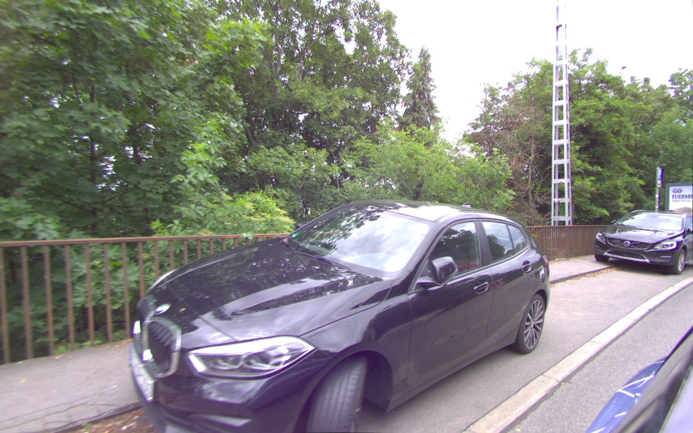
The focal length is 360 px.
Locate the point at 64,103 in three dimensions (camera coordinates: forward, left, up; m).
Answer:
(4.06, 3.15, 1.18)

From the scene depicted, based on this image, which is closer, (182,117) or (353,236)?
(353,236)

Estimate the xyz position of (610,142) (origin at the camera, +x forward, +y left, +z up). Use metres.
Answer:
(16.16, -12.10, 3.04)

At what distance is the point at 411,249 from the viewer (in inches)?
181

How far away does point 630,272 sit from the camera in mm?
8757

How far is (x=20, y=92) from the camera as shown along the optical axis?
5409mm

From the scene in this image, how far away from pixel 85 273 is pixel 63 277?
0.27m

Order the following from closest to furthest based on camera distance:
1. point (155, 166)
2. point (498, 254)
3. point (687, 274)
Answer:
point (498, 254)
point (155, 166)
point (687, 274)

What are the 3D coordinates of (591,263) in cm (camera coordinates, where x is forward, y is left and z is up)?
(942, -655, -129)

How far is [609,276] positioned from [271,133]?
11.1 metres

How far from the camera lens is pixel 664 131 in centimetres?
1895

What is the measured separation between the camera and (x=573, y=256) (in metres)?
10.7

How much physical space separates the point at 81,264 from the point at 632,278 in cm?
1006

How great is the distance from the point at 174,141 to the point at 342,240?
114 inches

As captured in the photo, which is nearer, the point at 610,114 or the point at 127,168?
the point at 127,168

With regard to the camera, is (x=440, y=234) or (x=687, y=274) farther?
(x=687, y=274)

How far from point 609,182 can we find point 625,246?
852 centimetres

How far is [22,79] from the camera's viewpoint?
367cm

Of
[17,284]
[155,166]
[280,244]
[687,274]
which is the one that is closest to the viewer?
[280,244]

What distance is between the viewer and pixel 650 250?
29.2 ft

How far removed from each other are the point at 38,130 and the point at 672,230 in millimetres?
12834

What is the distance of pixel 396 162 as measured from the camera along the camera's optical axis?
428 inches

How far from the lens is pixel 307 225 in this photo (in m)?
3.54
